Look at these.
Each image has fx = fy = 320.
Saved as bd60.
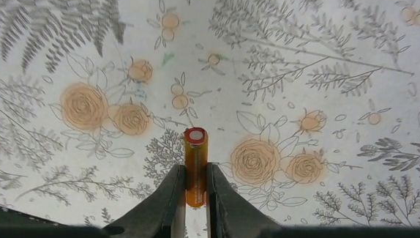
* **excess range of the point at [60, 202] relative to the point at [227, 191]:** 0.168 meters.
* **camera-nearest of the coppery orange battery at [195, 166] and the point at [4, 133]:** The coppery orange battery at [195, 166].
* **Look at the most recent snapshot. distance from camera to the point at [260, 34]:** 0.238 meters.
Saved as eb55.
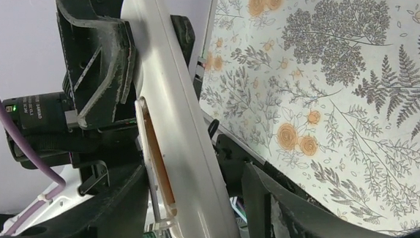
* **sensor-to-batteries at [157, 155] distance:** 0.142 meters.
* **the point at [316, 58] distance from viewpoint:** 0.420 meters.
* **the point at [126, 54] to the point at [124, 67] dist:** 0.009 meters.
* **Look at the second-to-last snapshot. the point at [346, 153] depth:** 0.255 meters.
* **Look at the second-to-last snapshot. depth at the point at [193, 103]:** 0.251 meters.
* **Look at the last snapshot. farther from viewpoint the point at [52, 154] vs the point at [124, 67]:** The point at [52, 154].
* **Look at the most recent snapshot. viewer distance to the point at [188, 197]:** 0.129 meters.
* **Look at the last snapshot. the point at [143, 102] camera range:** 0.150 meters.
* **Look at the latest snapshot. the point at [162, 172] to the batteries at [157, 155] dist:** 0.008 meters.
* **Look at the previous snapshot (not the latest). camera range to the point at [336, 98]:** 0.246 meters.
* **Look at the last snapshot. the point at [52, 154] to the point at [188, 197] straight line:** 0.199 meters.
